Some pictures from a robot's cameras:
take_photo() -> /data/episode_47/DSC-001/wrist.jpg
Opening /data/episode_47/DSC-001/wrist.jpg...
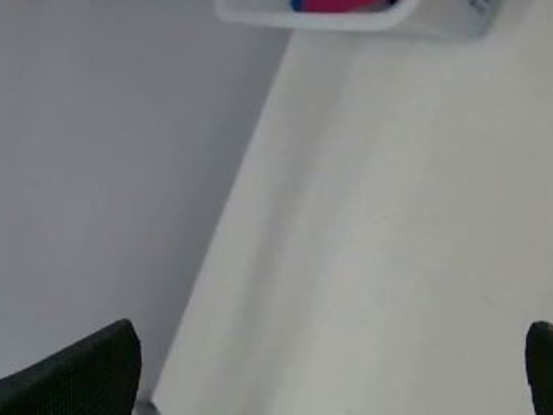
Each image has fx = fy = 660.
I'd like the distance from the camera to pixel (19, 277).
I'd estimate 768 mm.
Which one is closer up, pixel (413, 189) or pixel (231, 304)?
It looks like pixel (413, 189) is nearer.
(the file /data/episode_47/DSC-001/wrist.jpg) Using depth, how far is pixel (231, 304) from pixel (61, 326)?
roughly 222 mm
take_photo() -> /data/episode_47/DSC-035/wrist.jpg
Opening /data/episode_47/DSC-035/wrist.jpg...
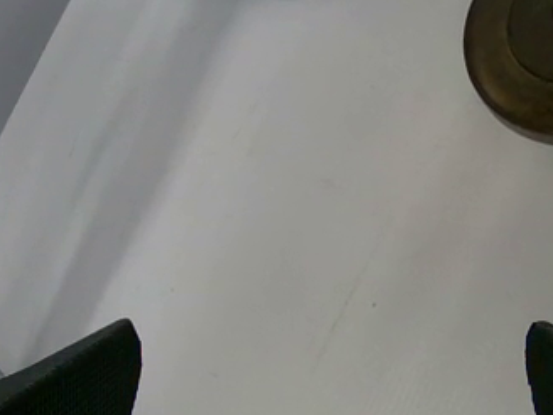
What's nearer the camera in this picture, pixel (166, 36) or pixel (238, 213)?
Pixel (238, 213) is nearer the lens.
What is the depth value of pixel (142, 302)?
The depth is 558 mm.
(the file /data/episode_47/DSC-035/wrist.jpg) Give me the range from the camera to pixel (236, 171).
That's 540 mm.
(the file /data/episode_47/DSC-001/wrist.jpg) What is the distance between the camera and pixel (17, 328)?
I'd say 780 mm.
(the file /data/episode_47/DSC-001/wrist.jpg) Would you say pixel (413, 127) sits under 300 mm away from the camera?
No.
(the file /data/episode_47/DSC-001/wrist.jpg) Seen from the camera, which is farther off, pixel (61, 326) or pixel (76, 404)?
Pixel (61, 326), by depth.
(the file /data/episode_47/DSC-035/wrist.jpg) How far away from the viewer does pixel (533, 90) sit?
The depth is 398 mm.
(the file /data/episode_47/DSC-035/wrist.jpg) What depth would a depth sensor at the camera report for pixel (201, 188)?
It's roughly 557 mm from the lens.
